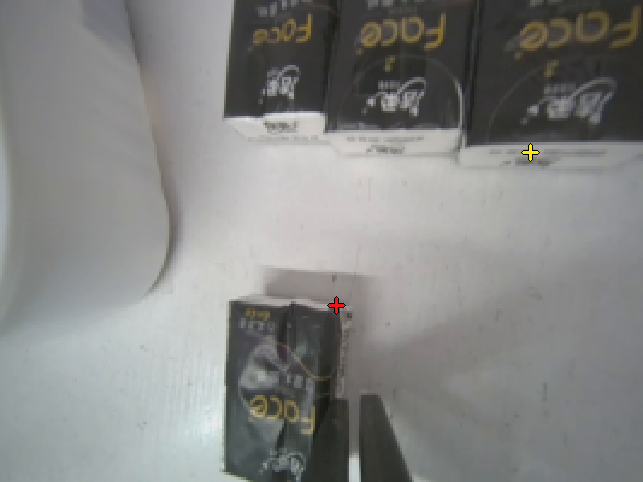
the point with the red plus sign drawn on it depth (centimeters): 9.3
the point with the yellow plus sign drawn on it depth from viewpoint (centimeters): 8.1
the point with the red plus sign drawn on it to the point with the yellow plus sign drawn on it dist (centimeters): 7.5
